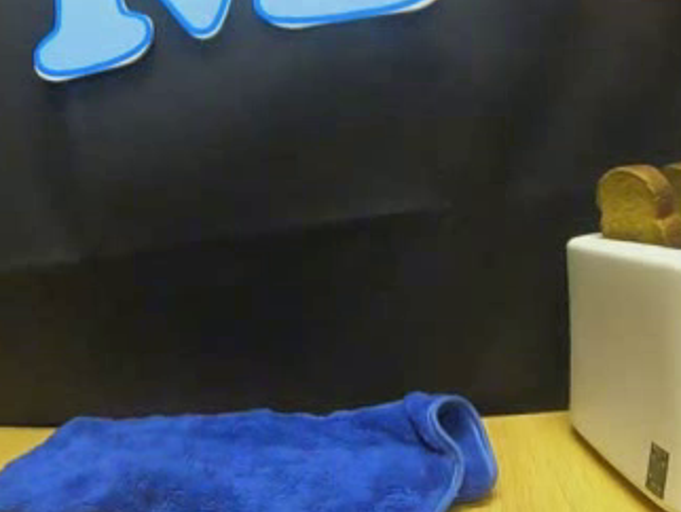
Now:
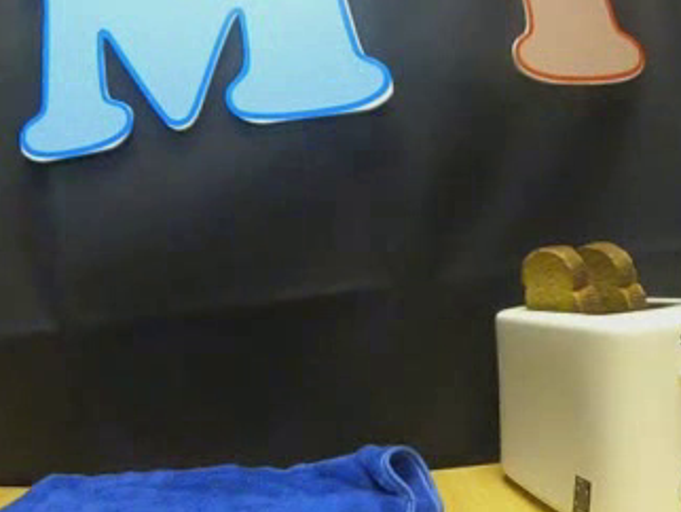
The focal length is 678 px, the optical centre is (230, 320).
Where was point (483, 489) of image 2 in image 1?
[547, 450]
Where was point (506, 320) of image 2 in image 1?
[579, 250]
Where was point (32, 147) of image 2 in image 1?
[47, 66]
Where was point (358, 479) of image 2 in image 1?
[403, 431]
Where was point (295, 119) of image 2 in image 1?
[332, 22]
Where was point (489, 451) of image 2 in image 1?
[557, 404]
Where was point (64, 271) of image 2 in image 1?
[88, 200]
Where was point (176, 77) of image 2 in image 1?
out of view
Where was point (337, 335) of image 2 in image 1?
[389, 265]
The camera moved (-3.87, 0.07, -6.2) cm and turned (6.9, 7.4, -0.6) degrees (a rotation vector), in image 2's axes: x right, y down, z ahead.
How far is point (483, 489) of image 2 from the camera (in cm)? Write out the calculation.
In image 1: (547, 450)
Lens distortion: too large to triangulate
Depth by eye ≈ 52.2 cm
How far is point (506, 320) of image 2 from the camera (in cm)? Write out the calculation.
In image 1: (579, 250)
Lens distortion: too large to triangulate
Depth by eye ≈ 51.0 cm
